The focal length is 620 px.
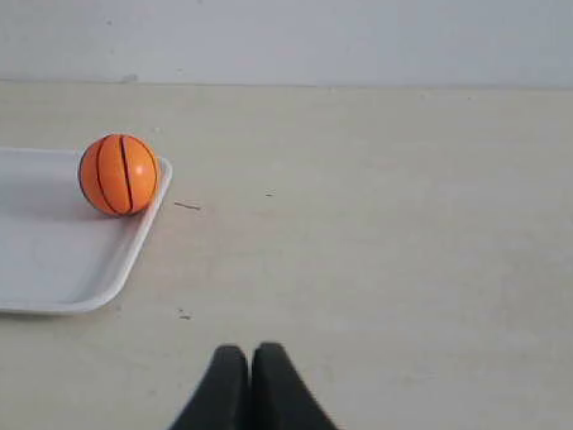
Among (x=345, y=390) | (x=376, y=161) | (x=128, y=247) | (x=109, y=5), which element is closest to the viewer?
(x=345, y=390)

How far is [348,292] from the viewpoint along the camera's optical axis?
398 mm

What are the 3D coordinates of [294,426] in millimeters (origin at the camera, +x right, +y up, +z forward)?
(1, -29, 86)

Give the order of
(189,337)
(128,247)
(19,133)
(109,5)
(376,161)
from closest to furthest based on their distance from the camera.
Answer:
(189,337)
(128,247)
(376,161)
(19,133)
(109,5)

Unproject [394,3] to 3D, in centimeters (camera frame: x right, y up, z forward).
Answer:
(10.3, 20.5, 61.5)

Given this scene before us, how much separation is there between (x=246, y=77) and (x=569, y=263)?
384 mm

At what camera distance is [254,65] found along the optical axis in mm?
663

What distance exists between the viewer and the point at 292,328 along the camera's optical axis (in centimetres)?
37.2

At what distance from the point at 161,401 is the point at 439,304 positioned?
177 millimetres

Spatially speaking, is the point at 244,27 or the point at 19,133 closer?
the point at 19,133

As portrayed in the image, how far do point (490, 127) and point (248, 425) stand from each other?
1.775 feet

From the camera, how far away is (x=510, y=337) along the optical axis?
0.37 meters

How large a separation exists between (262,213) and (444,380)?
0.625 ft

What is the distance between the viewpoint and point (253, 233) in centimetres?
45.1

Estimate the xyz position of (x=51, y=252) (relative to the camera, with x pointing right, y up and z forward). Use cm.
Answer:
(-16.6, -2.6, 43.2)

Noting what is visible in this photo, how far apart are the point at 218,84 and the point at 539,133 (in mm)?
325

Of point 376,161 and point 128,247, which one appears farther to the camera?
point 376,161

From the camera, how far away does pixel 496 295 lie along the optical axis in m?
0.40

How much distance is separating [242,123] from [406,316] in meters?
0.29

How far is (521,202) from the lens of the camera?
1.579ft

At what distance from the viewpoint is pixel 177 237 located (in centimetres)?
44.7

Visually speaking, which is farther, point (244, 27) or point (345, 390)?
point (244, 27)

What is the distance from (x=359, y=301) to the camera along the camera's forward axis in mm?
390
